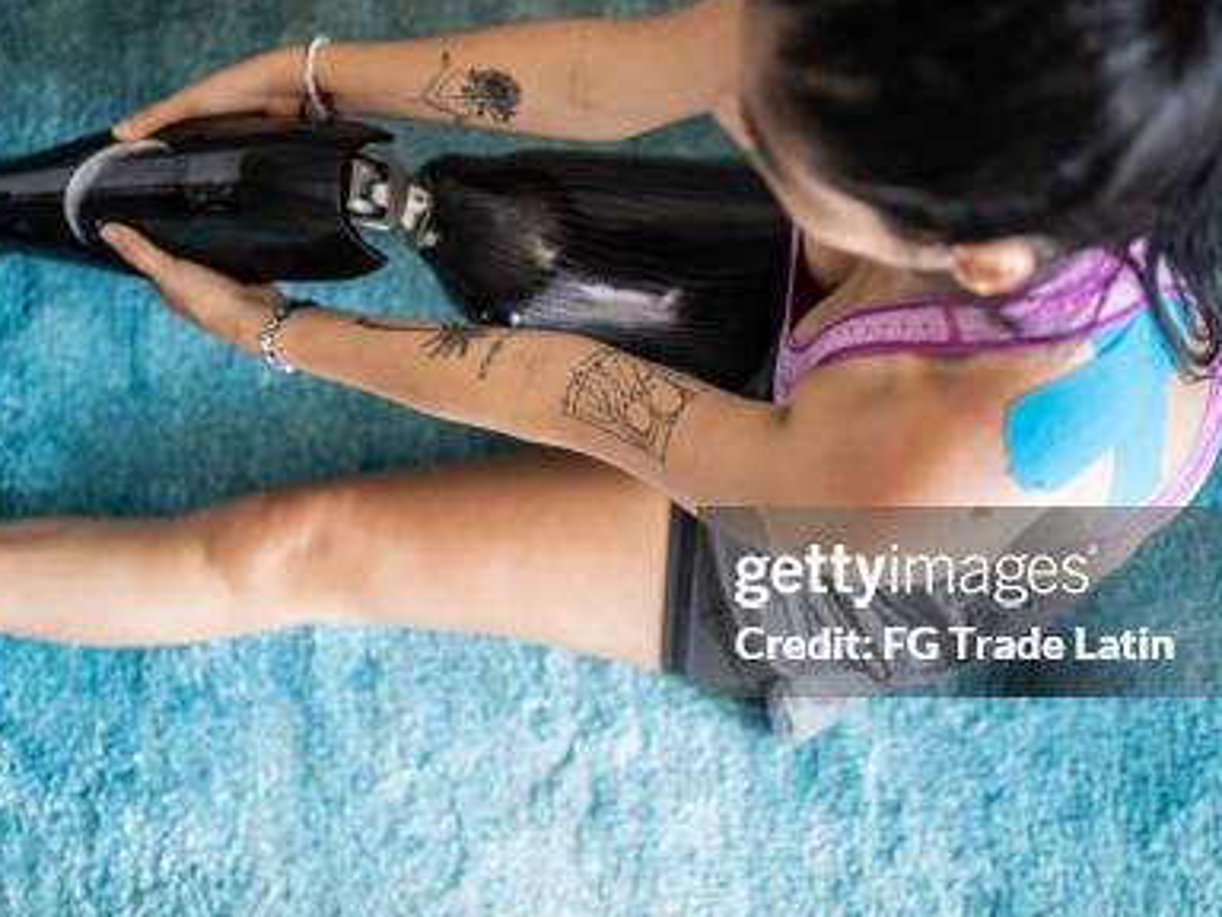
Operator: Checking: how far is the blue kinesiology tape at x=1099, y=415 from my camera right now?
[A] 1.25 m
[B] 0.83 m
Robot: [A] 1.25 m
